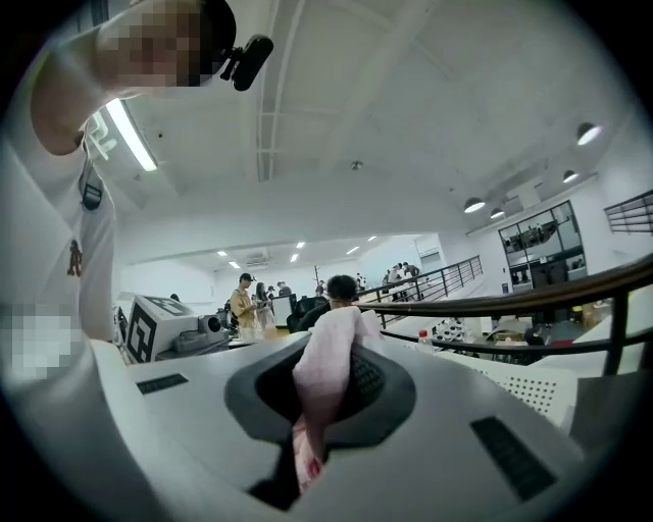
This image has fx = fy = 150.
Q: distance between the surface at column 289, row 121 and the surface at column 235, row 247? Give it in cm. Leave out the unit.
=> 210.5
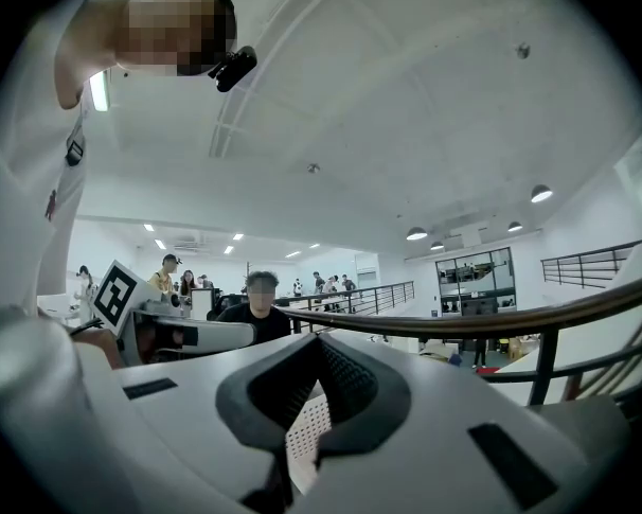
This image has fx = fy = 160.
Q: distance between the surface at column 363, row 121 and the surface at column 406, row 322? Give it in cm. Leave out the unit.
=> 264.7
